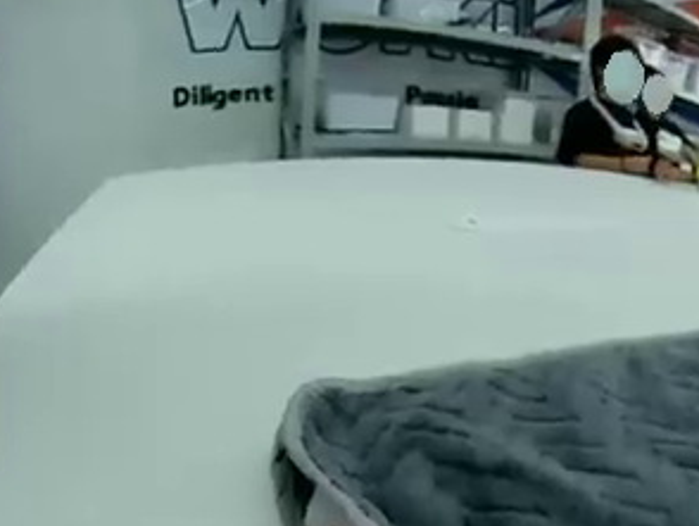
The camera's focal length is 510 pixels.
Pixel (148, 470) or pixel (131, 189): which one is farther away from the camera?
pixel (131, 189)
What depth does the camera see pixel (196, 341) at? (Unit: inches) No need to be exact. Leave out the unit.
11
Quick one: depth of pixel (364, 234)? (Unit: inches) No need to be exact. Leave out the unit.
17
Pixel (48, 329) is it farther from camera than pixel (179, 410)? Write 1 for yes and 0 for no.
1
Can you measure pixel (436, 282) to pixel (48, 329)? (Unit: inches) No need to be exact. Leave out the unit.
11
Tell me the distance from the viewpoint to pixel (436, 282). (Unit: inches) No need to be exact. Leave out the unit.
14
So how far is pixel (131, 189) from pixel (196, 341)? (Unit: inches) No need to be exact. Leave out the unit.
19
